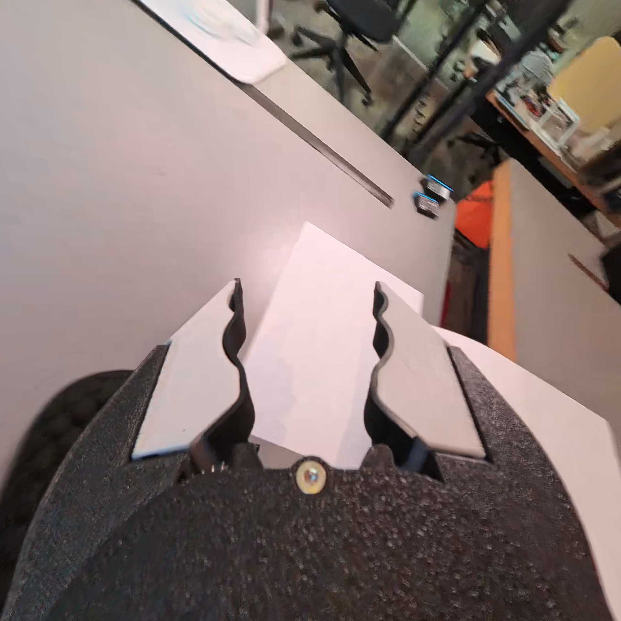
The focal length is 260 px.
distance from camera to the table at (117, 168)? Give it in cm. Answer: 28.4
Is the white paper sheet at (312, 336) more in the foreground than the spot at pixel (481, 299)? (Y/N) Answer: Y
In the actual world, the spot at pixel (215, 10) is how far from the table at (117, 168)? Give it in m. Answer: 0.390
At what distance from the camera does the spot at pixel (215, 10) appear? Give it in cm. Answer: 44.1
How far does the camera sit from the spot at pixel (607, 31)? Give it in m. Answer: 2.262
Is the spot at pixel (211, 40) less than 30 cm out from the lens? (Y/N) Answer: N
